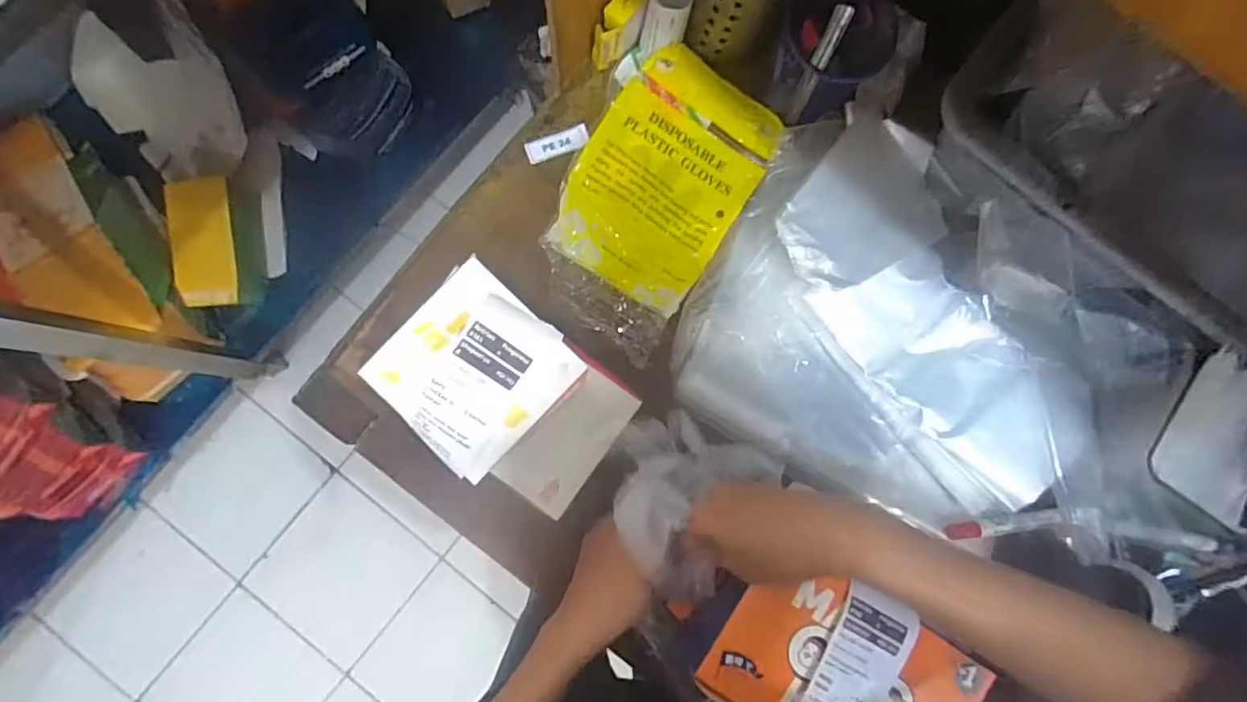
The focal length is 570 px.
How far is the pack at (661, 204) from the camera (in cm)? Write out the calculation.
Edge pixels: (728, 82), (580, 322)
Real size ≈ 24.8 cm
Size in the image = √((728 - 580)² + (322 - 82)²) = 282 px
Distance from the camera = focal length × real size / size in the image = 570 × 24.8 / 282 = 50.1 cm
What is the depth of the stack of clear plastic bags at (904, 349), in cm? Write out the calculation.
Edge pixels: (716, 252), (1090, 482)
Real size ≈ 38.1 cm
Size in the image = √((1090 - 716)² + (482 - 252)²) = 439 px
Distance from the camera = focal length × real size / size in the image = 570 × 38.1 / 439 = 49.5 cm
